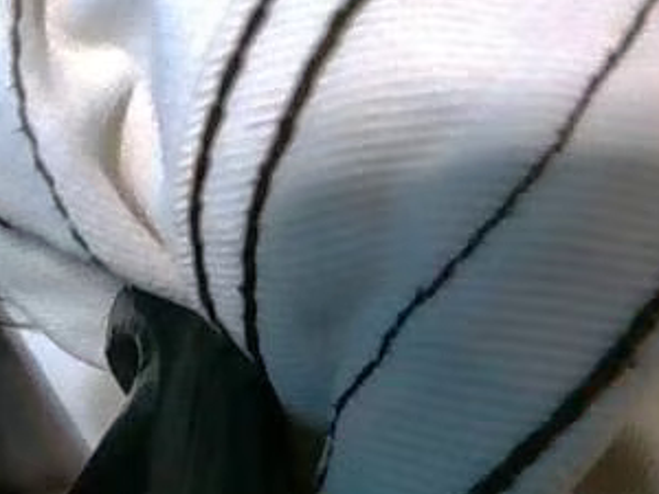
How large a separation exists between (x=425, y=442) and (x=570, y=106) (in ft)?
0.075

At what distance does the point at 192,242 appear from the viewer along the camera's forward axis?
0.063 m

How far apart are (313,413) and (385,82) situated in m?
0.026

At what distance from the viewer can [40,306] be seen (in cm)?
10.5

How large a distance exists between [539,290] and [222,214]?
21 mm

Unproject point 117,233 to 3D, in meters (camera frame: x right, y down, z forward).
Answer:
(-0.017, -0.001, 0.071)

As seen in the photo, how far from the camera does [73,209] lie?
7.2 cm

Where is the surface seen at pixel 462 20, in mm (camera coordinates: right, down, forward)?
(8, -14, 56)

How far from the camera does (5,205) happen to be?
0.261 feet

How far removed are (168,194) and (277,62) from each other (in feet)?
0.045

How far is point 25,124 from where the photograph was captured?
2.76 inches

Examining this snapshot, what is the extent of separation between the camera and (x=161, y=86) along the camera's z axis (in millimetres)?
64

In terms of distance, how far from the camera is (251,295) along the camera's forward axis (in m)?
0.063

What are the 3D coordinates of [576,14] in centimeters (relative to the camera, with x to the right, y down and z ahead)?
(1.5, -1.4, 5.7)

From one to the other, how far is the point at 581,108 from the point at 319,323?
22 millimetres

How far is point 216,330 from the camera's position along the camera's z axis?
0.228ft

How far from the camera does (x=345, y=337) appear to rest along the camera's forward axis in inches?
2.42
